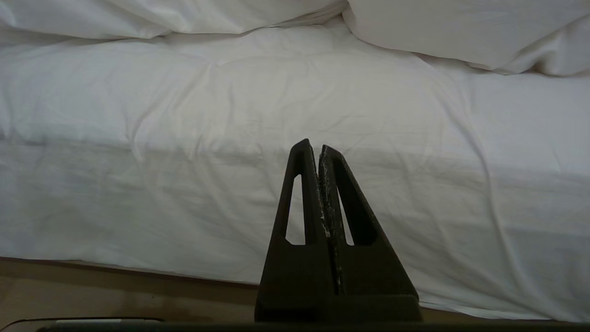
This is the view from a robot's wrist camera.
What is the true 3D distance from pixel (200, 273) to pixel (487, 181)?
36.6 centimeters
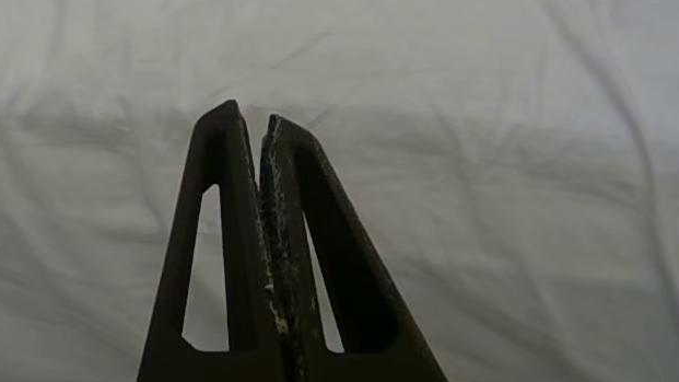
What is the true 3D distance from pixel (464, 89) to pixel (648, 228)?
9.6 centimeters
